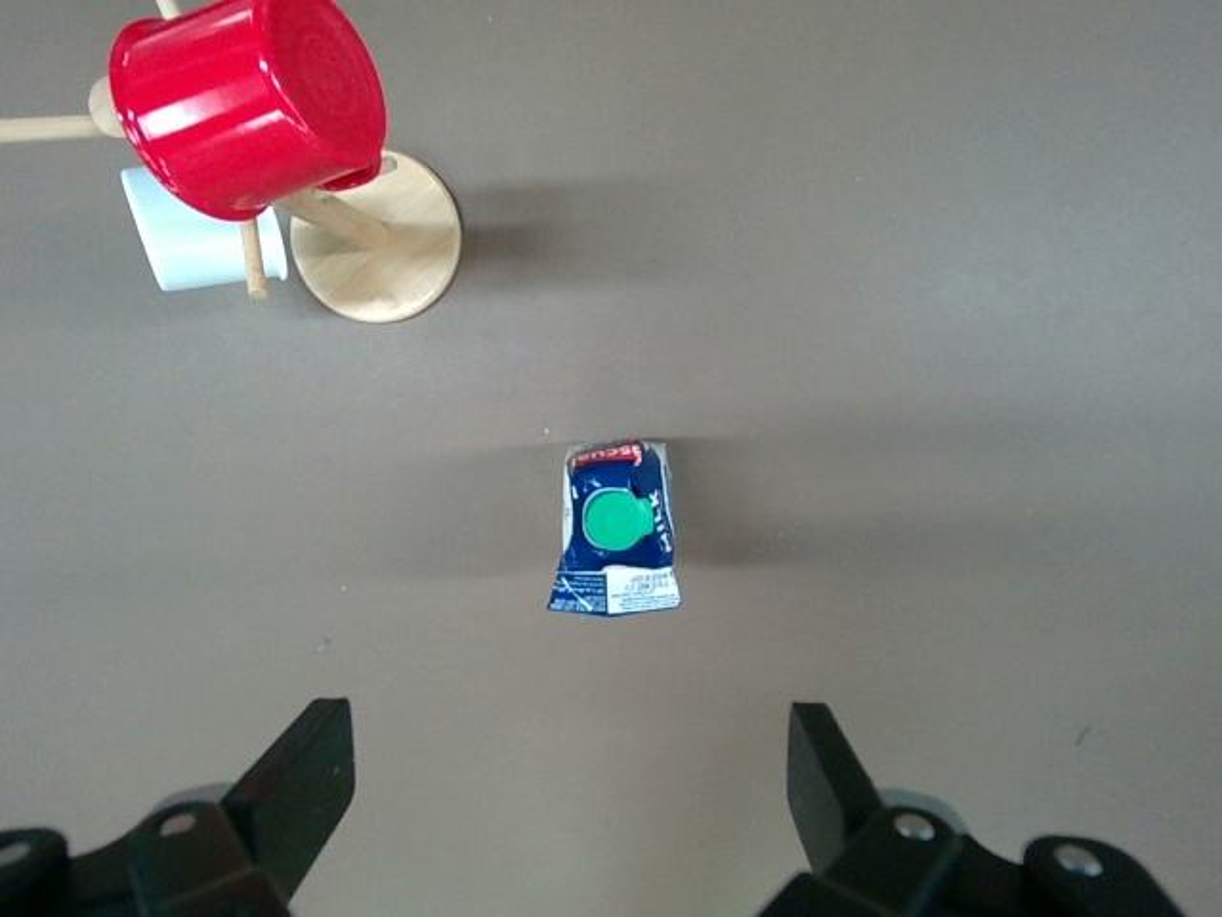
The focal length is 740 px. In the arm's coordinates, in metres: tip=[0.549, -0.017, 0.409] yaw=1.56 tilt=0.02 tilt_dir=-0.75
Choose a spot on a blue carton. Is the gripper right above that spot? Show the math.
Blue carton: at (617, 562)
Spot straight below the gripper: (603, 543)
Gap right in the image ≈ 0.007 m
Gap up in the image ≈ -0.011 m
Image right, in the arm's axes = (cos(yaw), sin(yaw)) = (cos(1.56), sin(1.56)) = (0.011, 1.000)
Image up, in the arm's axes = (-sin(yaw), cos(yaw)) = (-1.000, 0.011)
Move = gap right × image right + gap up × image up = 0.007 × (0.011, 1.000) + (-0.011) × (-1.000, 0.011) = (0.011, 0.007) m
New position = tip + move = (0.549, -0.017) + (0.011, 0.007) = (0.560, -0.010) m
Length of the move = √(0.011² + 0.007²) = 0.013 m
Lined up (within 0.02 m)? 0.013 < 0.02, so yes
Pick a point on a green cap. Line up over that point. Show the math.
Green cap: at (617, 516)
Spot straight below the gripper: (603, 543)
Gap right in the image ≈ 0.008 m
Gap up in the image ≈ 0.014 m
Image right, in the arm's axes = (cos(yaw), sin(yaw)) = (cos(1.56), sin(1.56)) = (0.011, 1.000)
Image up, in the arm's axes = (-sin(yaw), cos(yaw)) = (-1.000, 0.011)
Move = gap right × image right + gap up × image up = 0.008 × (0.011, 1.000) + 0.014 × (-1.000, 0.011) = (-0.014, 0.008) m
New position = tip + move = (0.549, -0.017) + (-0.014, 0.008) = (0.535, -0.009) m
Length of the move = √((-0.014)² + 0.008²) = 0.016 m
Lined up before the move (within 0.02 m)? 0.016 < 0.02, so yes
